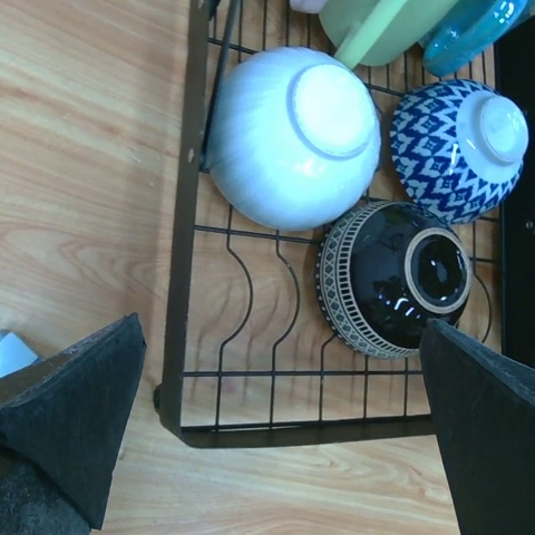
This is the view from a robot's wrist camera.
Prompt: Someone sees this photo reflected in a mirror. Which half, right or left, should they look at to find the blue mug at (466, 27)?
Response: left

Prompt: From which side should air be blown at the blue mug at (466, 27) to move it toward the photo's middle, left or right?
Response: right

